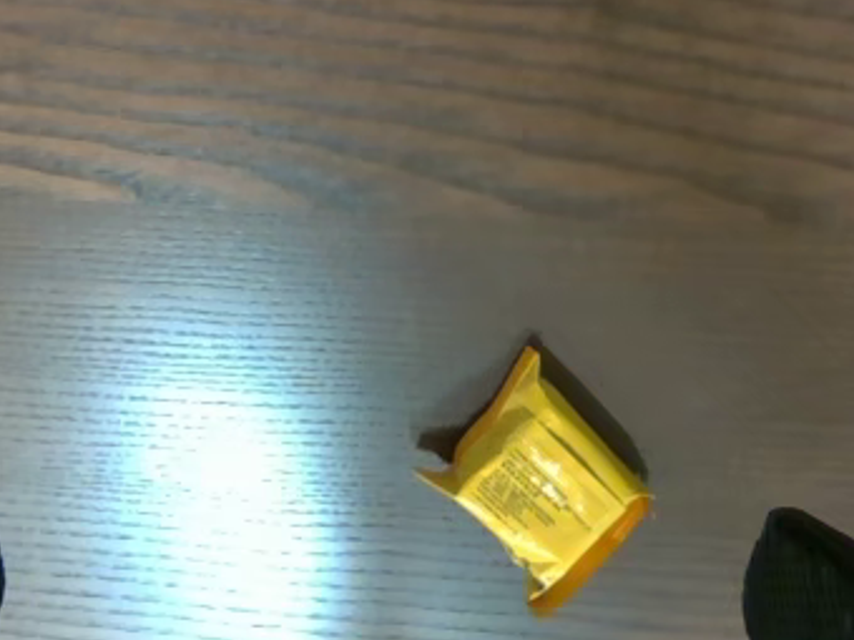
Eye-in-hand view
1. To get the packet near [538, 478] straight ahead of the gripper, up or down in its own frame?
down
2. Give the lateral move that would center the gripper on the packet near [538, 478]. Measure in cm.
right 5.8 cm
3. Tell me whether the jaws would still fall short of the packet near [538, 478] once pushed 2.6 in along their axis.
yes
